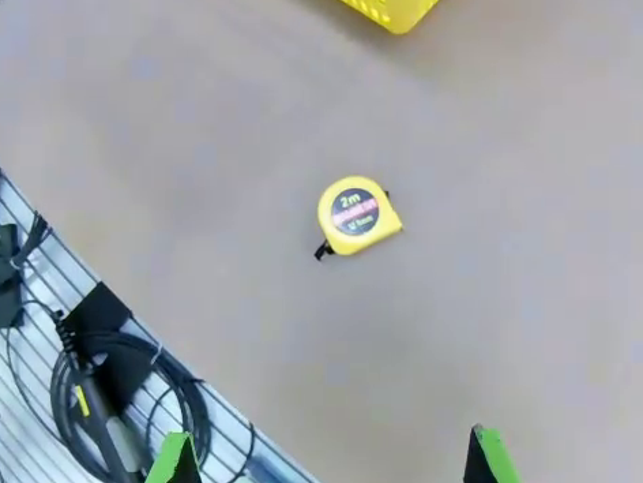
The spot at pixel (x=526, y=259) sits 396 mm from the camera.
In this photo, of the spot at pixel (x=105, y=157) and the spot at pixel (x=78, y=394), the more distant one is the spot at pixel (x=78, y=394).
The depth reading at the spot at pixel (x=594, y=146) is 392 mm.
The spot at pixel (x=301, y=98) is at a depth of 430 mm.
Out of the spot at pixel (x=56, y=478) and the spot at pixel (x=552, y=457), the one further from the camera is the spot at pixel (x=56, y=478).
